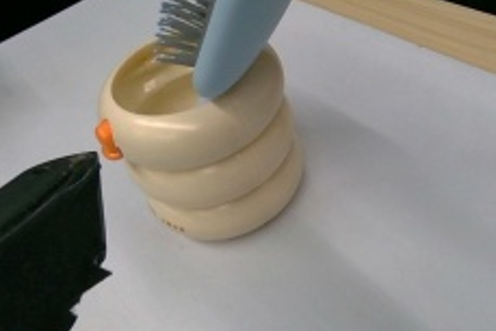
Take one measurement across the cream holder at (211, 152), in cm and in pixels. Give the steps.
Real span: about 10.9 cm
Opposite edges: (98, 140), (297, 144)
Span in pixels = sqrt((297 - 98)^2 + (144 - 140)^2) = 199 px
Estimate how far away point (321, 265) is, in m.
0.262
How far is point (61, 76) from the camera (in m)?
0.461
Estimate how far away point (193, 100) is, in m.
0.297
